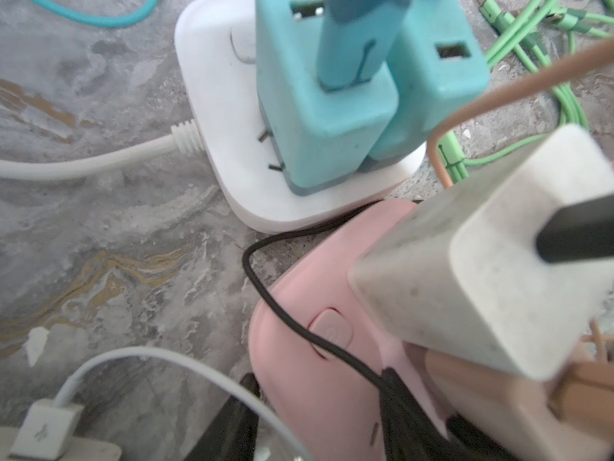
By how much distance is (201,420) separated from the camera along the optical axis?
108mm

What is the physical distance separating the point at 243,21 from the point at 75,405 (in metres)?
0.15

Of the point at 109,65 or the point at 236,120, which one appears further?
the point at 109,65

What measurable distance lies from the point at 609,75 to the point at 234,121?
31.8 cm

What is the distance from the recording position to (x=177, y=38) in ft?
0.34

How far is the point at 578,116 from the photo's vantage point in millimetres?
181

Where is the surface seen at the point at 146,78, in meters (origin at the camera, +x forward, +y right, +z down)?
(0.129, -0.076, -0.068)

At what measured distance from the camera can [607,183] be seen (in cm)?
5.7

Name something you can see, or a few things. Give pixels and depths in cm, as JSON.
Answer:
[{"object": "pink power strip", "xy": [316, 378], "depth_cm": 9.2}, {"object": "teal chargers", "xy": [328, 111], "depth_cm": 5.9}]

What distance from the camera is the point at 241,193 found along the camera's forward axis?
9.8cm

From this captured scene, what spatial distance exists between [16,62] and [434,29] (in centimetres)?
16.8

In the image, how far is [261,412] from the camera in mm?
80

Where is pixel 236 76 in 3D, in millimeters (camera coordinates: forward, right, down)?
(106, -28, -57)

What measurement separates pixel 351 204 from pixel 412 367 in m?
0.06

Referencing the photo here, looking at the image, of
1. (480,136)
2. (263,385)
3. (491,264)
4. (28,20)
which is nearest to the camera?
(491,264)

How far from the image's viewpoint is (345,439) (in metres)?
0.09

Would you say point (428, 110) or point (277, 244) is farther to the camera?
point (277, 244)

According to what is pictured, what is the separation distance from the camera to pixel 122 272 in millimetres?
112
